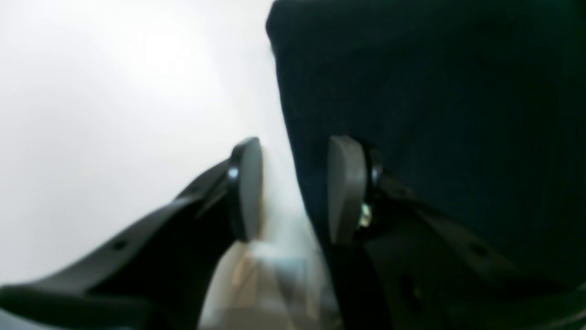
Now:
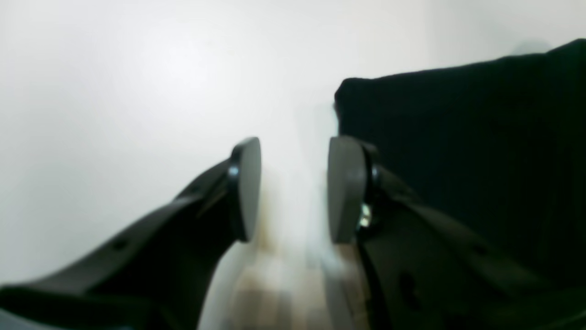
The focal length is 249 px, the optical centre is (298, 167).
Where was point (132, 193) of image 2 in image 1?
[9, 186]
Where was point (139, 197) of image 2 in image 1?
[19, 191]
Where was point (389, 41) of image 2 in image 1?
out of view
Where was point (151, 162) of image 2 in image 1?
[29, 144]
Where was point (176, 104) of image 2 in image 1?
[52, 61]
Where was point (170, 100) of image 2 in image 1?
[43, 56]
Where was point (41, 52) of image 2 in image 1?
out of view
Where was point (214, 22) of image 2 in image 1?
out of view
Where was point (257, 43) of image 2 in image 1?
out of view
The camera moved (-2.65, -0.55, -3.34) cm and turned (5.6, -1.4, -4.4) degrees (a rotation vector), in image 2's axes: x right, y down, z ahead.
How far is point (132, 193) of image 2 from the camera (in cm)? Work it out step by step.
Match in image 1: (9, 186)
Lens distortion: too large to triangulate
Depth: about 13.6 cm
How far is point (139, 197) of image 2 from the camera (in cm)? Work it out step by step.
Match in image 1: (19, 191)
Lens distortion: too large to triangulate
Depth: about 13.6 cm
